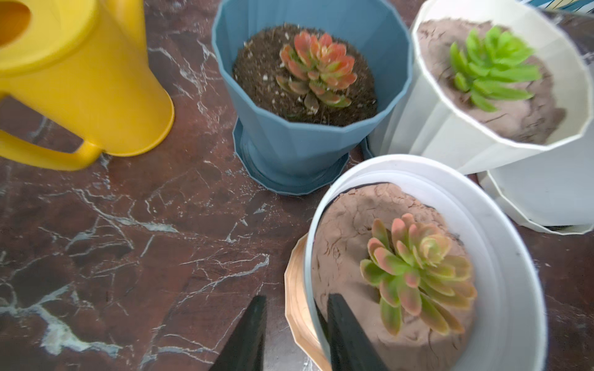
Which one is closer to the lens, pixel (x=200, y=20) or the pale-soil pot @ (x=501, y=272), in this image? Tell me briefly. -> The pale-soil pot @ (x=501, y=272).
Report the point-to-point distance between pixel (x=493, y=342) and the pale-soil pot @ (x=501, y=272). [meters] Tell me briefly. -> Just about 0.037 m.
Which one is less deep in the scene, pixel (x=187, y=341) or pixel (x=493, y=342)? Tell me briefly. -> Closer: pixel (x=493, y=342)
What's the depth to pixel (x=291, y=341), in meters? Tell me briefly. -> About 0.199 m from the camera.
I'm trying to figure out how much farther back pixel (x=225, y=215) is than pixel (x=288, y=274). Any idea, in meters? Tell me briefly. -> 0.030 m more distance.
